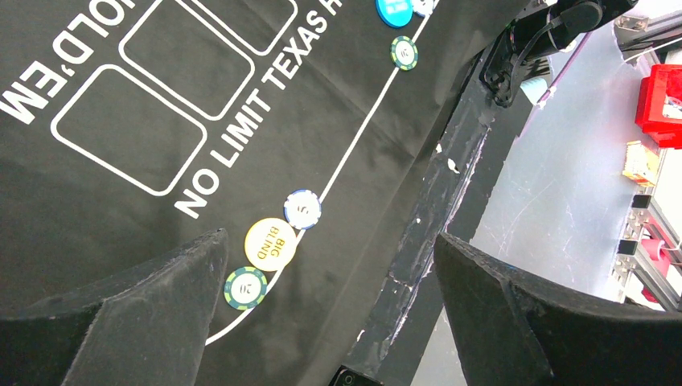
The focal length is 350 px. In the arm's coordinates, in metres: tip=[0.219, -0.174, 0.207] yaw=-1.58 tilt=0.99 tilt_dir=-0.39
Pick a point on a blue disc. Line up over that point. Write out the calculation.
Blue disc: pixel (401, 18)
Spot straight below the gripper: (227, 218)
Offset right in the image ~ 0.195 m
Offset up in the image ~ 0.230 m
Image right, in the arm's axes = (cos(yaw), sin(yaw)) = (cos(-1.58), sin(-1.58)) = (-0.009, -1.000)
Image up, in the arm's axes = (-sin(yaw), cos(yaw)) = (1.000, -0.009)
Move = offset right * image right + offset up * image up = 0.195 * (-0.009, -1.000) + 0.230 * (1.000, -0.009) = (0.228, -0.197) m
Target = tip + move = (0.219, -0.174) + (0.228, -0.197) = (0.447, -0.371) m
Distance to move = sqrt(0.228**2 + (-0.197)**2) = 0.301 m
Lined up before the move (within 0.02 m)? 0.301 >= 0.02, so no
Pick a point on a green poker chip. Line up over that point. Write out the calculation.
Green poker chip: pixel (247, 281)
Spot straight below the gripper: (227, 218)
Offset right in the image ~ 0.019 m
Offset up in the image ~ -0.060 m
Image right, in the arm's axes = (cos(yaw), sin(yaw)) = (cos(-1.58), sin(-1.58)) = (-0.009, -1.000)
Image up, in the arm's axes = (-sin(yaw), cos(yaw)) = (1.000, -0.009)
Move = offset right * image right + offset up * image up = 0.019 * (-0.009, -1.000) + (-0.060) * (1.000, -0.009) = (-0.060, -0.018) m
Target = tip + move = (0.219, -0.174) + (-0.060, -0.018) = (0.159, -0.192) m
Distance to move = sqrt((-0.060)**2 + (-0.018)**2) = 0.063 m
Lined up before the move (within 0.02 m)? 0.063 >= 0.02, so no
